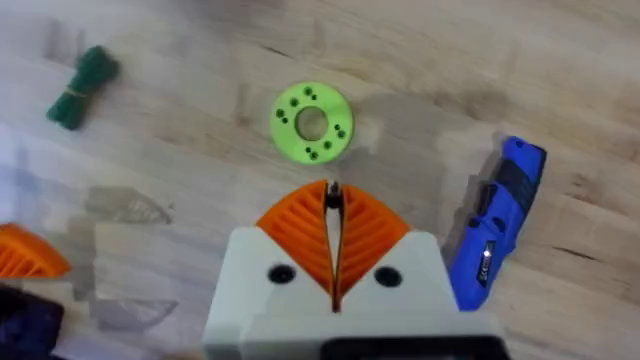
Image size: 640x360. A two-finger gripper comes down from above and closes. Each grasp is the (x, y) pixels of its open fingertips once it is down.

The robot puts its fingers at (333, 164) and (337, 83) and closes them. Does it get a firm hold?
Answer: Yes

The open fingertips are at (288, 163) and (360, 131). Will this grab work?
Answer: Yes

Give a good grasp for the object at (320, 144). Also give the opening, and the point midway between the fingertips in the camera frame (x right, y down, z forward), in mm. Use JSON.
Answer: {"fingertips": [[297, 75], [311, 123]], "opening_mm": 55, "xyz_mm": [-22, -83, 405]}

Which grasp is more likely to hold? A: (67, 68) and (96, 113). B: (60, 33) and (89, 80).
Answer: A

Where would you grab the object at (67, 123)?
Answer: [[62, 76], [101, 105]]

